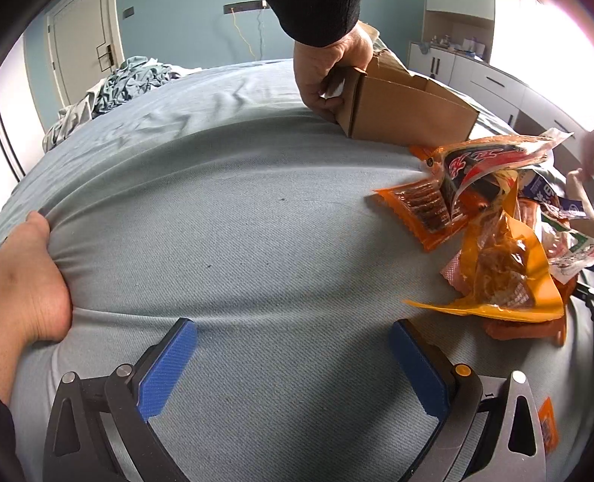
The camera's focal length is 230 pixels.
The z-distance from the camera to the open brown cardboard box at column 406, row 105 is 18.9 centimeters.
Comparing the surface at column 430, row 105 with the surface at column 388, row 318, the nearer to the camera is the surface at column 388, row 318.
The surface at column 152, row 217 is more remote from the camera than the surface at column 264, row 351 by 5.6 centimeters.
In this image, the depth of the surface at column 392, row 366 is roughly 9.5 centimeters.
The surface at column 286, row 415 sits 8.1 centimeters from the camera.
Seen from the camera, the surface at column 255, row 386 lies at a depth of 8.9 centimeters.
